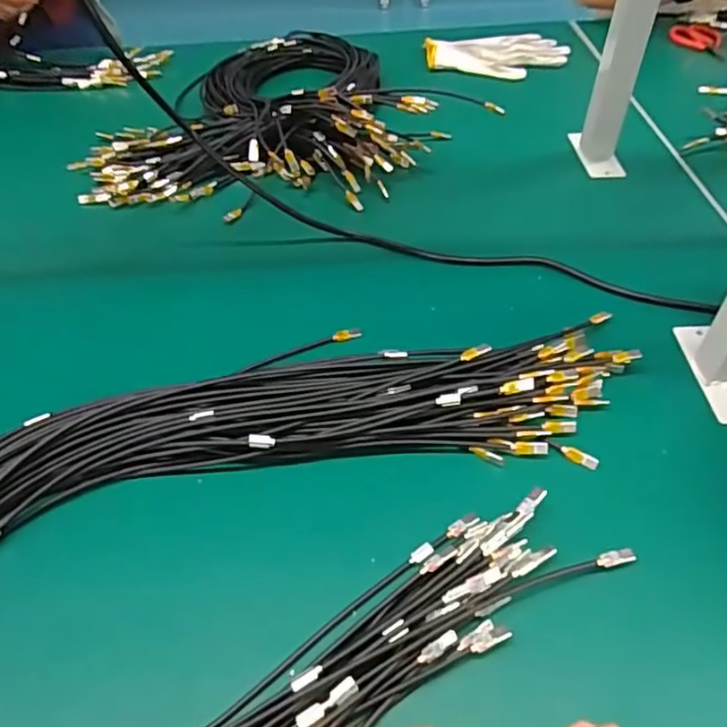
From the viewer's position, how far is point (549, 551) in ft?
1.20

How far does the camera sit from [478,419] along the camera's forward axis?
0.43 meters

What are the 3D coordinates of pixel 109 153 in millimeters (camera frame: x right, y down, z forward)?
(-303, -251, 741)

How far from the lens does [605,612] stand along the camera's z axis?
35.4cm

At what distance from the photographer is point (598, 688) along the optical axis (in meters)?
0.33

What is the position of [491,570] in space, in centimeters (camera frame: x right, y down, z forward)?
(7.2, 11.7, 35.1)

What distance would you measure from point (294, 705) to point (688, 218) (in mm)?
562

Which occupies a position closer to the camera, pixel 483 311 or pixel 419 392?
pixel 419 392

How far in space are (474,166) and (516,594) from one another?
49.9 cm

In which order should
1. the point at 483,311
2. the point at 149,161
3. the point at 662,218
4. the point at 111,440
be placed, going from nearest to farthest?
the point at 111,440, the point at 483,311, the point at 662,218, the point at 149,161

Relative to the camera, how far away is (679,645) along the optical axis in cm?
34.7

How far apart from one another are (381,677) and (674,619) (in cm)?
17.2

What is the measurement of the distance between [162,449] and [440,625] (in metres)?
0.22

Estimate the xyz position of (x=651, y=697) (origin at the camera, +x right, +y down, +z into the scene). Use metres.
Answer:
(0.155, 0.180, 0.334)

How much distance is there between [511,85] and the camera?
2.802ft

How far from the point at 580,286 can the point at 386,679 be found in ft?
1.21

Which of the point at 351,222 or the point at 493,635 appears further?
the point at 351,222

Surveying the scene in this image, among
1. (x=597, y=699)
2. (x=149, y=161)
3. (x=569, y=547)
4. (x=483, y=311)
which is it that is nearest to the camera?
(x=597, y=699)

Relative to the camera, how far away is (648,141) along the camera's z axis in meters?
0.72

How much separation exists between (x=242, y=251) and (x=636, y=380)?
1.274ft

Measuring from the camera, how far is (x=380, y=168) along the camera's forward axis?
0.68 m

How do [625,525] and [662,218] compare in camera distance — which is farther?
[662,218]

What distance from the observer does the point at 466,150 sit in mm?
724
